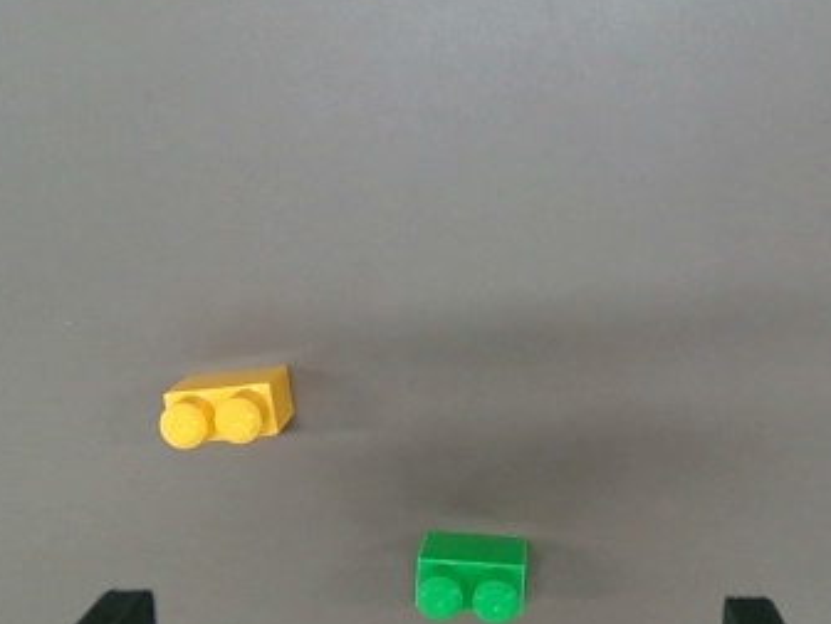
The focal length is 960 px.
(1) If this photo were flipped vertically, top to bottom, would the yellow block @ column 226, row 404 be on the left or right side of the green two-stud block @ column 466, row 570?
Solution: Left
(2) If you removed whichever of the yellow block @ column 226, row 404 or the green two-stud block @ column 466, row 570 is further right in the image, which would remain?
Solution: The yellow block
